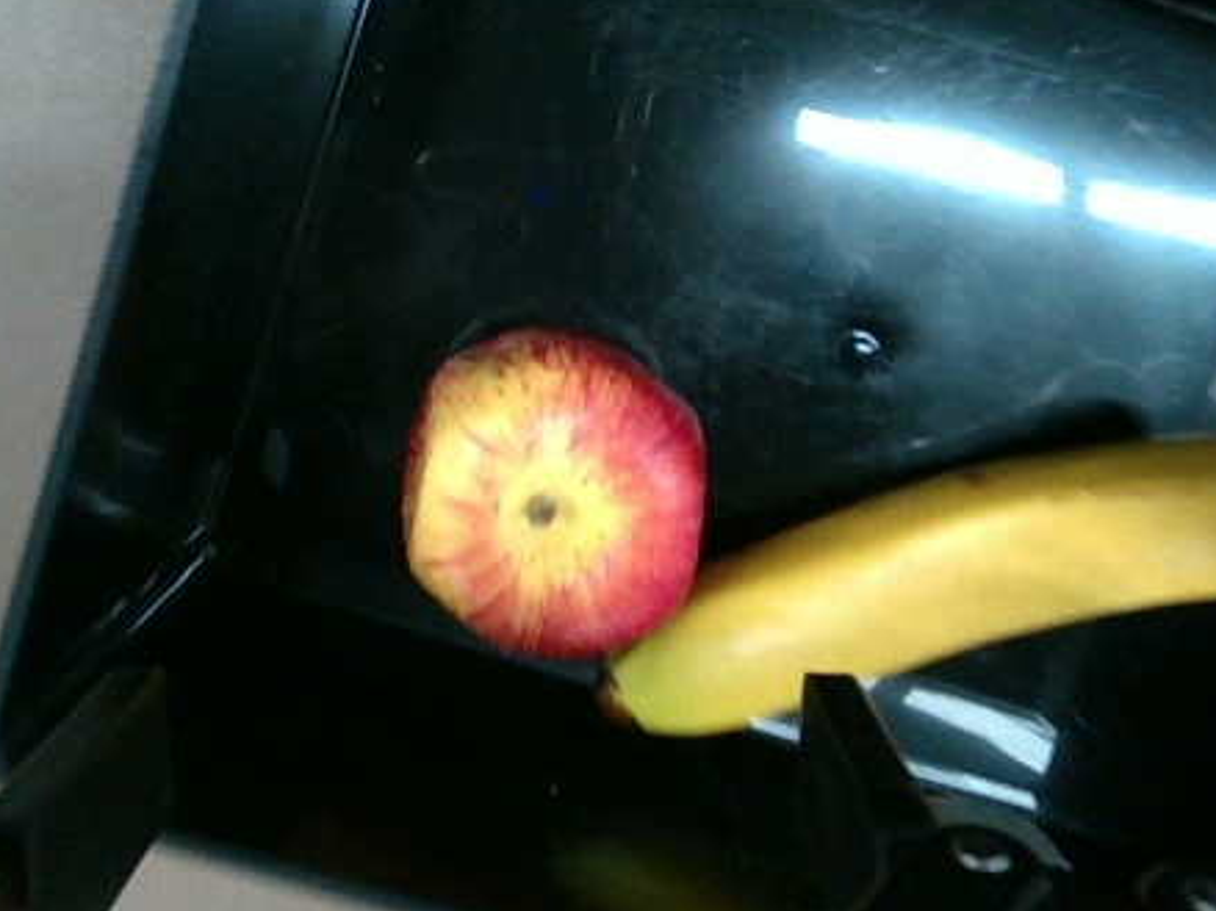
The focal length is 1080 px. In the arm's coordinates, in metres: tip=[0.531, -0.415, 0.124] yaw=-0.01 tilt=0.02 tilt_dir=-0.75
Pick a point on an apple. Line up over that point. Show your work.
Apple: at (549, 494)
Going straight down, the gripper lands at: (497, 600)
Error right in the image ~ 0.012 m
Error up in the image ~ 0.023 m
Image right, in the arm's axes = (cos(yaw), sin(yaw)) = (cos(-0.01), sin(-0.01)) = (1.000, -0.010)
Image up, in the arm's axes = (-sin(yaw), cos(yaw)) = (0.010, 1.000)
Move = error right * image right + error up * image up = 0.012 * (1.000, -0.010) + 0.023 * (0.010, 1.000) = (0.012, 0.023) m
Goal = tip + move = (0.531, -0.415) + (0.012, 0.023) = (0.543, -0.392) m
Distance to move = sqrt(0.012**2 + 0.023**2) = 0.026 m
Lined up before the move (within 0.02 m)? 0.026 >= 0.02, so no
